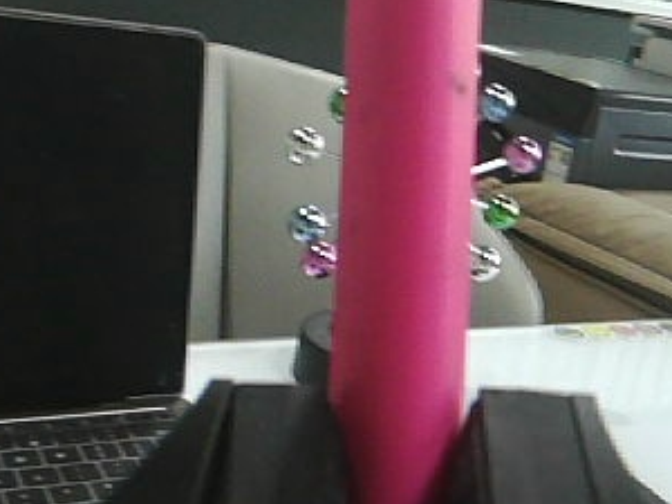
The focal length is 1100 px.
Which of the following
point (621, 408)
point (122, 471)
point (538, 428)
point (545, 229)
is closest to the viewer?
point (538, 428)

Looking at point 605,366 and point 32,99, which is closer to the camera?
point 32,99

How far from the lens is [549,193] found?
1.690 m

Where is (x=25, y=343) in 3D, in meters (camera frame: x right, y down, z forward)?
(-0.160, 0.047, 0.584)

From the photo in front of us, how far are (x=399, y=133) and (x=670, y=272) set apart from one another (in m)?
1.410

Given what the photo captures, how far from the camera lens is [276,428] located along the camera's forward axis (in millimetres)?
107

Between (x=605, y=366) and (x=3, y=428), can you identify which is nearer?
(x=3, y=428)

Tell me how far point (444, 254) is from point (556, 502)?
2.7 centimetres

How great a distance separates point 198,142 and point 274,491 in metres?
0.522

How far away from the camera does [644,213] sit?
1566mm

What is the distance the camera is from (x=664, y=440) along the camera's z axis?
69.1 centimetres

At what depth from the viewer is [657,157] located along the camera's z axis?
194.6 cm

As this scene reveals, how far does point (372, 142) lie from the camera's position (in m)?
0.107

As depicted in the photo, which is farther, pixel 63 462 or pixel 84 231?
pixel 84 231

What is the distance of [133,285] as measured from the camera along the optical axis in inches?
23.78

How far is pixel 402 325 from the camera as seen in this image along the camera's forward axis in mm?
107

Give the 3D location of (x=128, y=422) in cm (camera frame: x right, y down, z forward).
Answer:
(-10.9, 8.9, 59.0)

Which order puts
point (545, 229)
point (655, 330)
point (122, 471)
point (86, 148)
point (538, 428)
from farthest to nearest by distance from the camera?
1. point (545, 229)
2. point (655, 330)
3. point (86, 148)
4. point (122, 471)
5. point (538, 428)

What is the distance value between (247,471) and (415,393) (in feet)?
0.062

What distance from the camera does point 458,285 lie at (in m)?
0.110

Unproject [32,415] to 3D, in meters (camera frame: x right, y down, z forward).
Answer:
(-0.156, 0.084, 0.583)

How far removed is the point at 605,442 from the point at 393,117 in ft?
0.121
